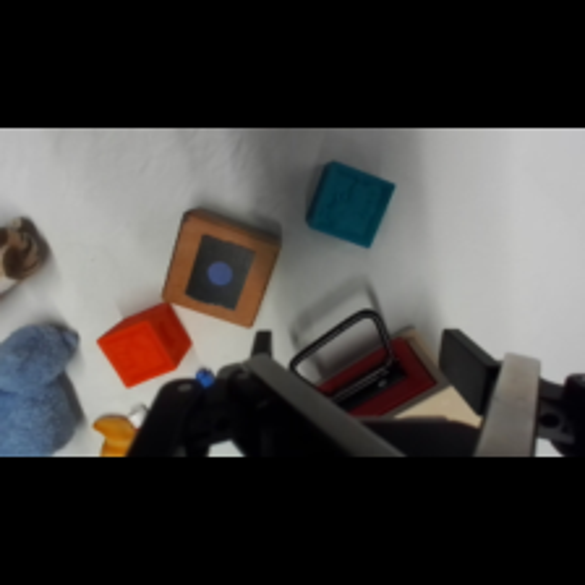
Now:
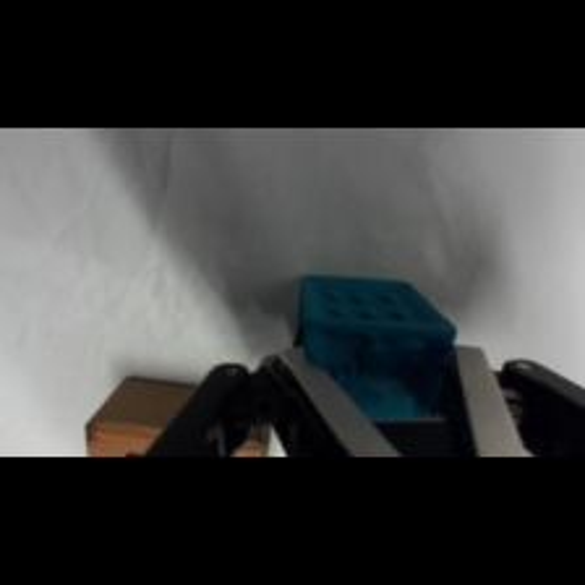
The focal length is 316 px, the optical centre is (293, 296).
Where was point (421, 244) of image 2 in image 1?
[373, 161]
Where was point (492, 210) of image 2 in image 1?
[408, 151]
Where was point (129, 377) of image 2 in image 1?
[199, 208]
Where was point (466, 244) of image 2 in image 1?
[394, 166]
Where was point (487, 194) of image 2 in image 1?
[407, 142]
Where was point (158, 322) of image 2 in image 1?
[226, 177]
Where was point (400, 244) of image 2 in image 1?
[363, 159]
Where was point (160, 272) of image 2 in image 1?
[236, 147]
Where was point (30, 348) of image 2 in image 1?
[145, 178]
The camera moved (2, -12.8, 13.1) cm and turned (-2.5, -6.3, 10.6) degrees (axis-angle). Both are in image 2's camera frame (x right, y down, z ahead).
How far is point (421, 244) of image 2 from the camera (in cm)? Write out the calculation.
Match in image 1: (373, 161)
Lens distortion: small
Without the rotation = (373, 161) rotated by (2.5, 6.3, -10.6) degrees = (384, 123)
Disparity in y = 123 - 244 = -121 px
Pixels from centre = 123 - 296 = -173 px
Depth = (focal length × move down - pixels from centre × move ahead) / disparity = (316 × (-12.8) - (-173) × 13.1) / (-121) = (-4044.8 - (-2266.3)) / (-121) = -1778.5 / (-121) = 14.7 cm
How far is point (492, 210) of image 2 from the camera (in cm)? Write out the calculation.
Match in image 1: (408, 151)
Lens distortion: small
Without the rotation = (408, 151) rotated by (2.5, 6.3, -10.6) degrees = (420, 104)
Disparity in y = 104 - 210 = -106 px
Pixels from centre = 104 - 296 = -192 px
Depth = (focal length × move down - pixels from centre × move ahead) / disparity = (316 × (-12.8) - (-192) × 13.1) / (-106) = (-4044.8 - (-2515.2)) / (-106) = -1529.6 / (-106) = 14.4 cm
